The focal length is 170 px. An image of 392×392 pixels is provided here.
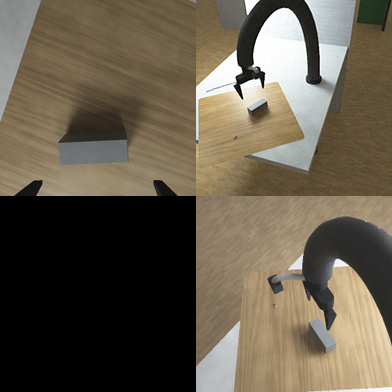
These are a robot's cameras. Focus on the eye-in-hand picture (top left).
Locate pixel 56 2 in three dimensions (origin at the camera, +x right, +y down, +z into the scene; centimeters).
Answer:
(-5.9, -13.8, 24.8)

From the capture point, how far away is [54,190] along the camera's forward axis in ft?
0.932

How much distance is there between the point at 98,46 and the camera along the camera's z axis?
249 millimetres

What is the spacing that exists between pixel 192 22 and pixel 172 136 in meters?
0.169

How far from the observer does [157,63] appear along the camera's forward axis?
0.799 feet

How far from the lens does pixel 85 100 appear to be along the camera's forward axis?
261 millimetres

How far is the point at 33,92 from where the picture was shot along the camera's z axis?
26.7cm

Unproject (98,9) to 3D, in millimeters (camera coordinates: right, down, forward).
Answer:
(1, -128, 243)

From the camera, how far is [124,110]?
0.257m

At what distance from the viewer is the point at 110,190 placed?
0.275 metres

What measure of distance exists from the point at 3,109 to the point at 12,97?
0.079 ft

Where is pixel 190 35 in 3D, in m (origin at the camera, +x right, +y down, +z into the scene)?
(0.134, -0.090, 0.234)

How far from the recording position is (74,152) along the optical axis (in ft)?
0.766

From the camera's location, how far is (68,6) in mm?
247
